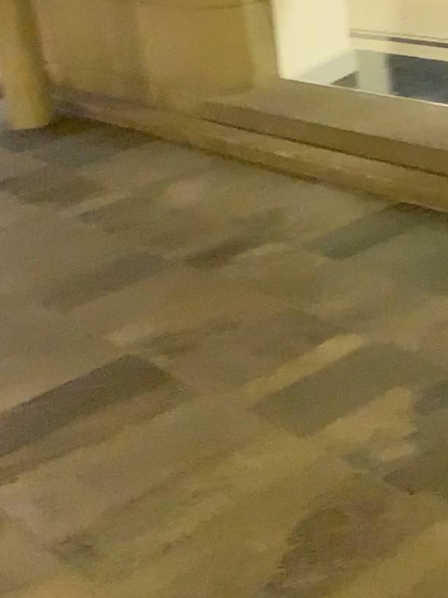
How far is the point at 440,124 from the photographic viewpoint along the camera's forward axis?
4.29 meters

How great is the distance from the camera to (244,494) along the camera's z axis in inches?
99.0

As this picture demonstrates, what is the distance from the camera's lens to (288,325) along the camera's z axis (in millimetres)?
3239

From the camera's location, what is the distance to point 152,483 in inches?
103

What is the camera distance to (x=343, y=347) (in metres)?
3.07

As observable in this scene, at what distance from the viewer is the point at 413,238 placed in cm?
371

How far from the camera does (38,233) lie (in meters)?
4.22

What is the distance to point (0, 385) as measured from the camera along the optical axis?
3.16 metres

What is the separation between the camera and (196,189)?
14.6 ft
